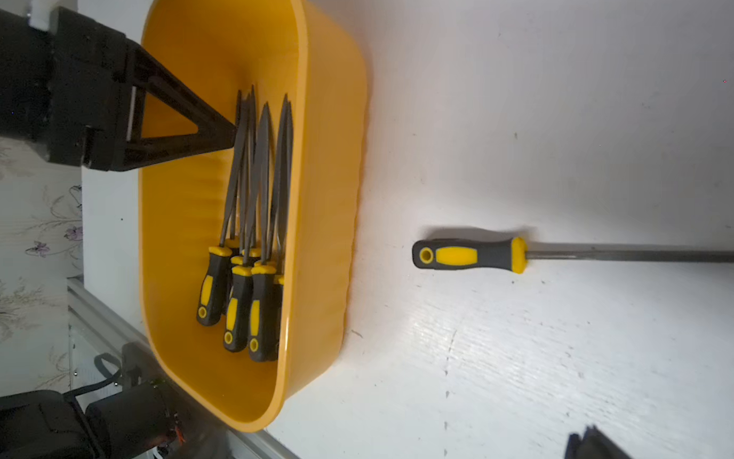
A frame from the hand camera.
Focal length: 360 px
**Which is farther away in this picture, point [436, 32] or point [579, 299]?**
My answer is point [436, 32].

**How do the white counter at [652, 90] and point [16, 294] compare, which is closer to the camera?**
The white counter at [652, 90] is the nearer one.

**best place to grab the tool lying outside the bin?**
by its black and yellow handle

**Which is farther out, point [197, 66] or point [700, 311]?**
Point [197, 66] sits farther back.

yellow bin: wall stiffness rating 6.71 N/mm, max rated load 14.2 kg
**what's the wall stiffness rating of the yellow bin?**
6.71 N/mm

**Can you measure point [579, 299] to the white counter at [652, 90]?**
It comes to 88 millimeters.

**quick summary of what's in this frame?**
A yellow bin holding several files with black and yellow handles sits on a white surface, with another similar file lying beside it and black robot parts at the edges.

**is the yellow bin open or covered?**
open, no lid

